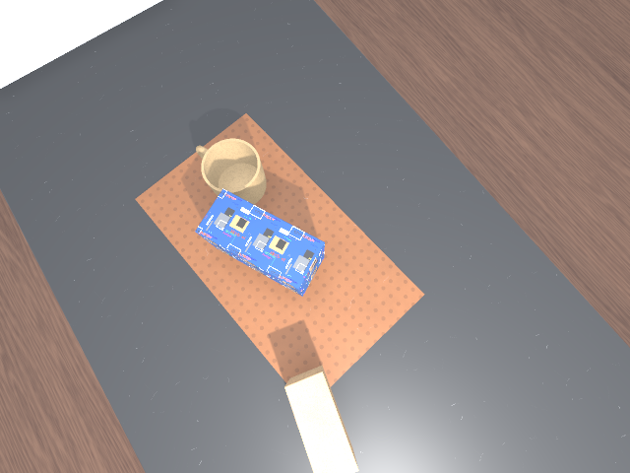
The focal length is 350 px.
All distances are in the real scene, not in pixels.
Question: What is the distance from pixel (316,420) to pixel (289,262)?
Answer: 0.195 metres

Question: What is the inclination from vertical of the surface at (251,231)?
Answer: 90 degrees

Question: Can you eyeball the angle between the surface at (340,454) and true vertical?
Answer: 90 degrees

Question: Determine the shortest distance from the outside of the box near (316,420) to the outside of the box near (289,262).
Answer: 0.105 metres

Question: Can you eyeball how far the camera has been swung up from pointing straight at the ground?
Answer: 15 degrees

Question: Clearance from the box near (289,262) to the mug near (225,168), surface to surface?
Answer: 0.005 metres

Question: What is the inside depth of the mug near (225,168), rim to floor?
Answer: 0.071 metres

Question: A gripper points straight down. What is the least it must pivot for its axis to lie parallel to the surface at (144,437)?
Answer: 90 degrees

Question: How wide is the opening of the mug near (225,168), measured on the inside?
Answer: 0.081 metres

